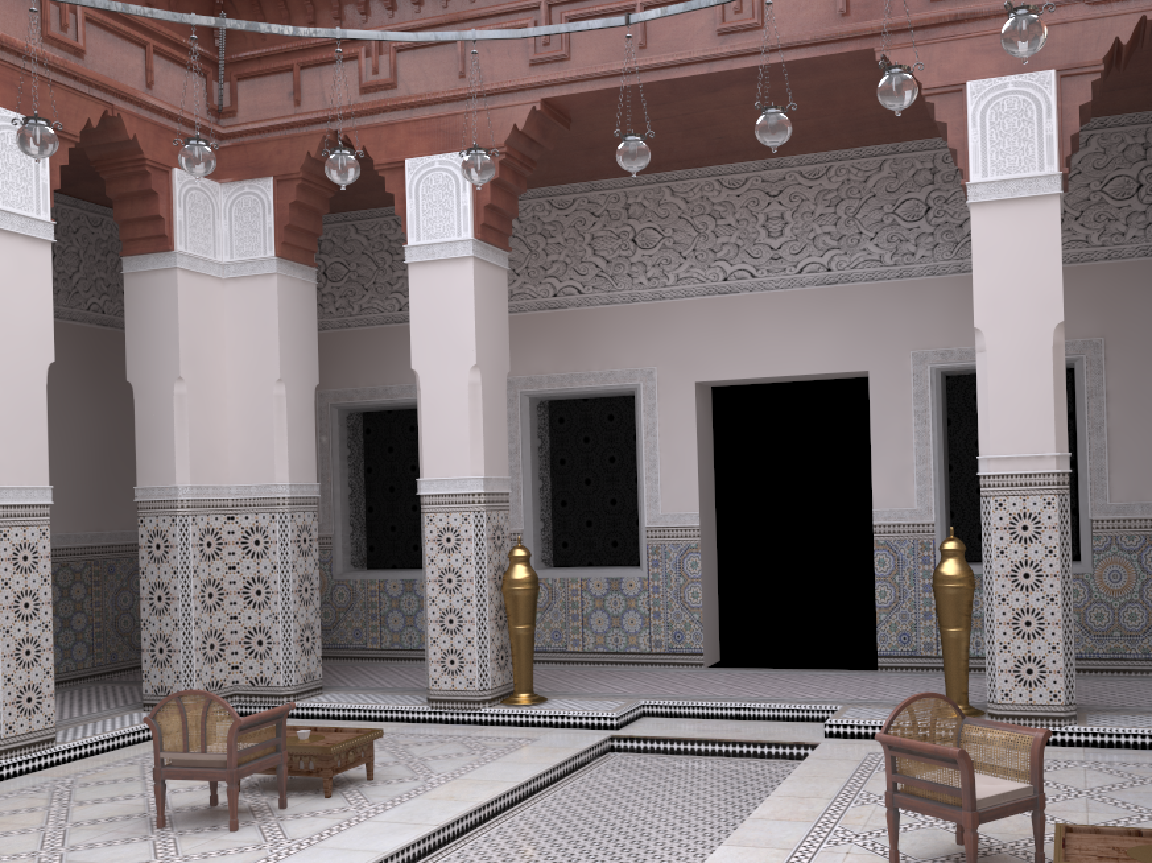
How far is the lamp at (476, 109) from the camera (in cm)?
273.1
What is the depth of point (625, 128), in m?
2.616
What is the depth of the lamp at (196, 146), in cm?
259.8
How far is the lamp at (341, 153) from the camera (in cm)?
269.8
